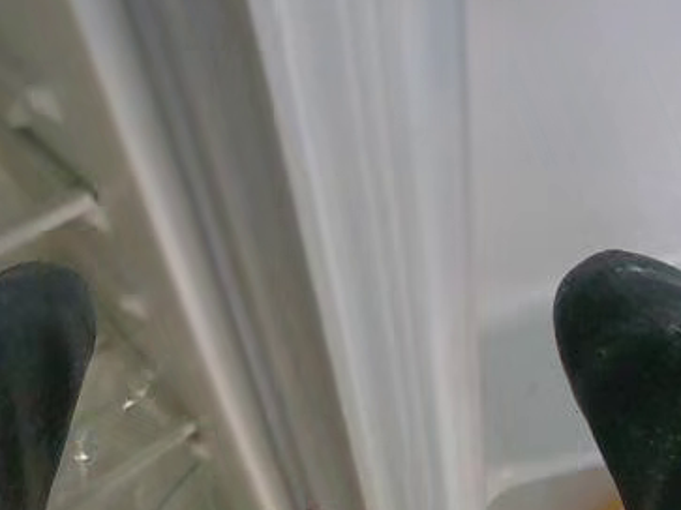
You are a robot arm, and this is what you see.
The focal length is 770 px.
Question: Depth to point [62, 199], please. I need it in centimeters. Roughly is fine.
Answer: 37

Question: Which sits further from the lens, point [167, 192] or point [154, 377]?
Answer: point [154, 377]

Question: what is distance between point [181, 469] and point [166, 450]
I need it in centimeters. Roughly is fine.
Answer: 3

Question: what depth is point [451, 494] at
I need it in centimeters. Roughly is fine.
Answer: 26

